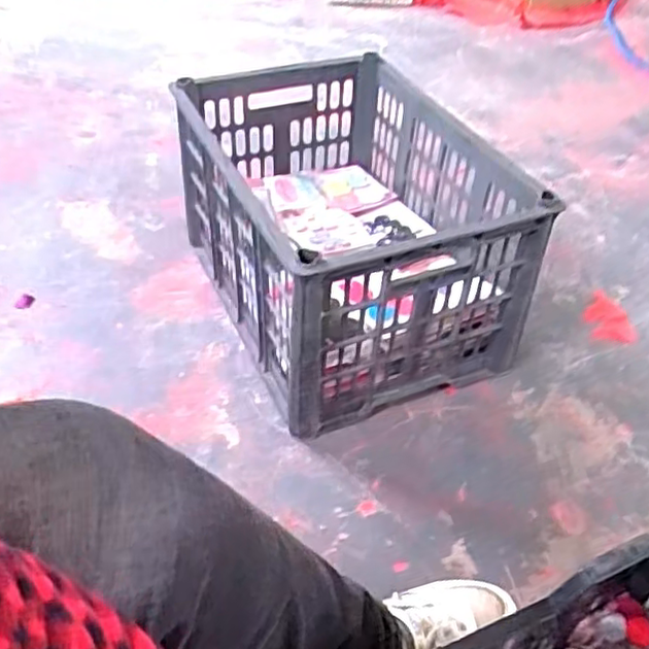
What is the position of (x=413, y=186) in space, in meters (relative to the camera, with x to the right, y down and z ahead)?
(0.134, -0.206, 1.044)

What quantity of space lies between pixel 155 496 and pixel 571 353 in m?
0.798

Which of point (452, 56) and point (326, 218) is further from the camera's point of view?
point (452, 56)

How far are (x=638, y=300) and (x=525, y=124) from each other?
1.879 ft

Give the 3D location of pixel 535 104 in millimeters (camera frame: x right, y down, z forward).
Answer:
(485, -506, 1600)

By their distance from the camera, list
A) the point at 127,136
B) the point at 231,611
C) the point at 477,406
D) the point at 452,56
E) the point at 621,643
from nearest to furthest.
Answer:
the point at 231,611 → the point at 621,643 → the point at 477,406 → the point at 127,136 → the point at 452,56

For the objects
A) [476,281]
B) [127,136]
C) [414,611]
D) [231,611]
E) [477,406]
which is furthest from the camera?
[127,136]

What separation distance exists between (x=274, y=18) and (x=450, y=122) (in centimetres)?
112.6

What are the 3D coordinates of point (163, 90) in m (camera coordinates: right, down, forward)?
(-0.359, -0.522, 1.549)

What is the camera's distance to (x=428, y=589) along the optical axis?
689mm

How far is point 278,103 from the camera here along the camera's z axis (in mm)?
1061

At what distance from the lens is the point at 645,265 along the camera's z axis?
1174 mm

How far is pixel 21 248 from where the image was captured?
1139mm

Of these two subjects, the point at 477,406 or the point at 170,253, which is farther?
the point at 170,253

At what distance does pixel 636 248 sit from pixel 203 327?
2.479 feet

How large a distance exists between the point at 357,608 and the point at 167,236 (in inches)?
31.50

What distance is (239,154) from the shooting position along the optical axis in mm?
1096

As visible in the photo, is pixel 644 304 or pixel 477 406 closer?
pixel 477 406

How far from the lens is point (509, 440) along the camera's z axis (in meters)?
0.884

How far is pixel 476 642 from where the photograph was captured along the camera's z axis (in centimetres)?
47.6

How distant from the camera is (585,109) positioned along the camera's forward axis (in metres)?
1.603

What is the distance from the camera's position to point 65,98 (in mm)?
1598

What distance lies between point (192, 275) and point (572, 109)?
3.380 ft
